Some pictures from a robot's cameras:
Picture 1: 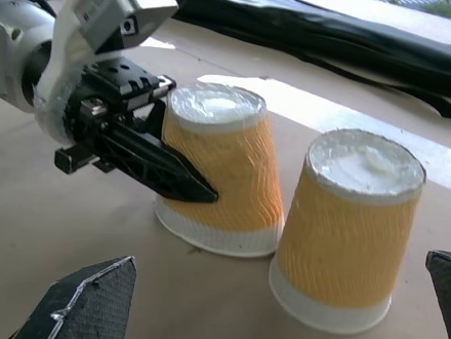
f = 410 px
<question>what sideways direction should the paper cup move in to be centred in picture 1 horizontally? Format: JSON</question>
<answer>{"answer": "left"}</answer>
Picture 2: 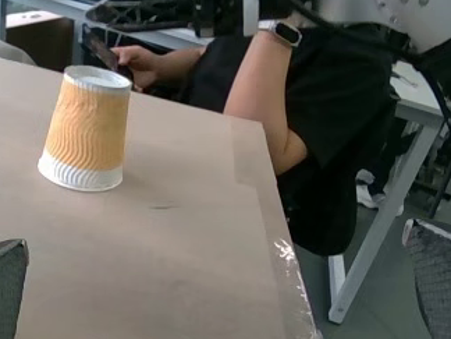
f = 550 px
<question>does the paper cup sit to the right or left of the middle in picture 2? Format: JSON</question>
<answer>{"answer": "left"}</answer>
